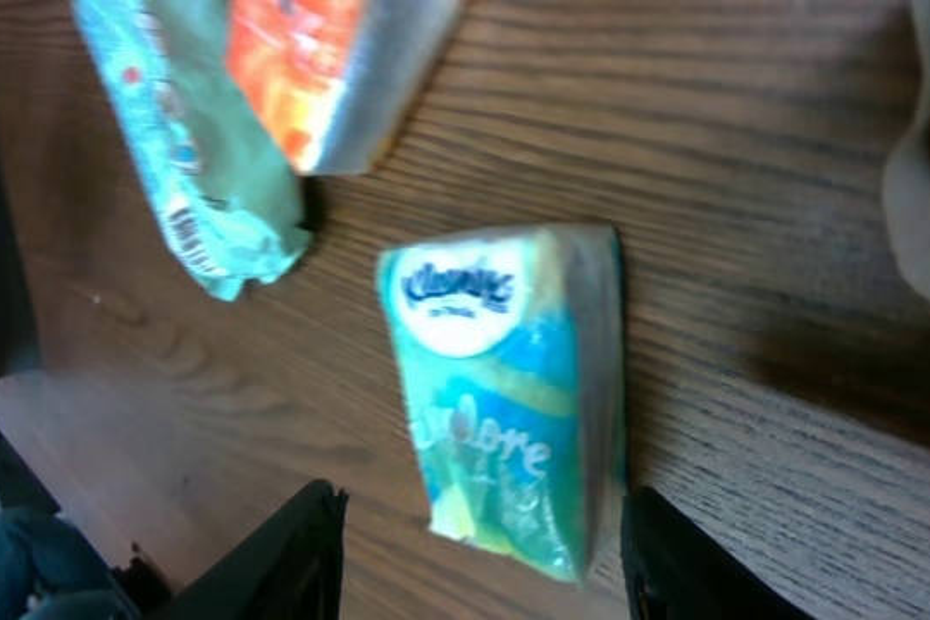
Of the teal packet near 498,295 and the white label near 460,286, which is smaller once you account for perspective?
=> the white label
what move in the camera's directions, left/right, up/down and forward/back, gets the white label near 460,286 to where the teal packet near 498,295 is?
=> right by 0.3 inches, down by 0.1 inches and back by 0.2 inches
